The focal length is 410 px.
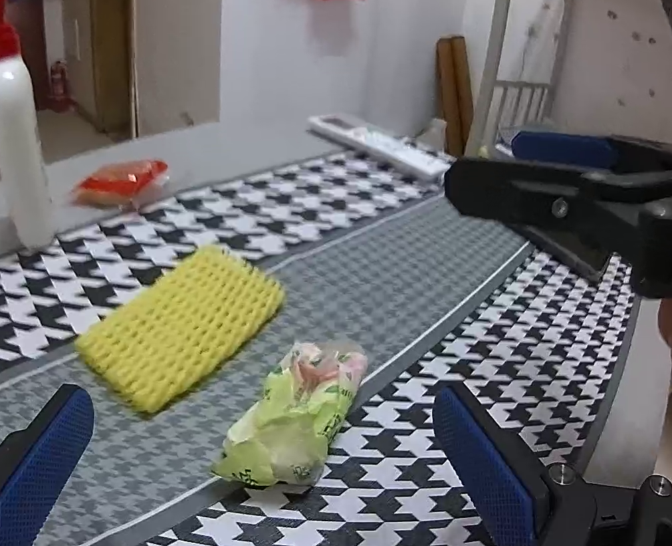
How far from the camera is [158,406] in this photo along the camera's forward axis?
0.177 m

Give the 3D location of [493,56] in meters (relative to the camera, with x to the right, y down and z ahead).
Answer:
(0.564, -0.713, 1.185)

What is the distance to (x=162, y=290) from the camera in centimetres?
22.7

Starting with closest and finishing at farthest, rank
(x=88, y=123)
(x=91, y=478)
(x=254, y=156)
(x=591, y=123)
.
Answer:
(x=91, y=478) < (x=254, y=156) < (x=591, y=123) < (x=88, y=123)

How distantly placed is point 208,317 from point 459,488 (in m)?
0.160

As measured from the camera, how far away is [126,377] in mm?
175

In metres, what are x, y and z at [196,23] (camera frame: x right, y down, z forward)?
(-0.460, -0.894, 1.206)

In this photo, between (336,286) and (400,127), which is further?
(400,127)

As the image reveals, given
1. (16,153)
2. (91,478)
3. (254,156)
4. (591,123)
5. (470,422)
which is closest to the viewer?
(470,422)

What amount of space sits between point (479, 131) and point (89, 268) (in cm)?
141.2

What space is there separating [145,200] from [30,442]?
295 mm

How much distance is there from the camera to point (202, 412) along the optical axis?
0.609ft

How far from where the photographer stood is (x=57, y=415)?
3.08 inches

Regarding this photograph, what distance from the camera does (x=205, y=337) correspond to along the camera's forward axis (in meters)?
0.208

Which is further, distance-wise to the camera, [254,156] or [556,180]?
[254,156]

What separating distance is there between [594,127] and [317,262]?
220.7 centimetres

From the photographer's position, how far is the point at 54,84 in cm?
256.8

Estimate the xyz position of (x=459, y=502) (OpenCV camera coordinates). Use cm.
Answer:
(6.3, 10.7, 16.8)

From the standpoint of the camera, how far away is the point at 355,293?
276 mm

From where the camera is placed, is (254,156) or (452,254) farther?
(254,156)

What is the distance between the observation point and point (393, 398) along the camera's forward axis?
21.2cm

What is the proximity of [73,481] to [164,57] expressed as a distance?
1744 mm

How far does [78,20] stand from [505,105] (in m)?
2.801
